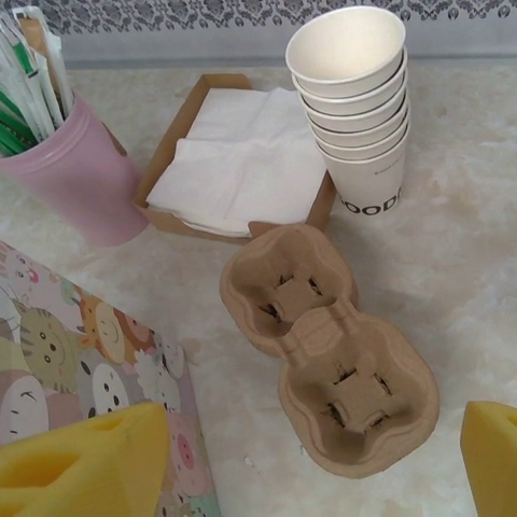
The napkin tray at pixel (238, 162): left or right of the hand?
left
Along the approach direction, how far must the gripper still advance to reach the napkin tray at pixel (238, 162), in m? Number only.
0.408
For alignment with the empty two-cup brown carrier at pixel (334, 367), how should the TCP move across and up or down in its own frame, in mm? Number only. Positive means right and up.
[+18, -153]
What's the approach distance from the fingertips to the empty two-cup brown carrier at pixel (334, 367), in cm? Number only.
20.3
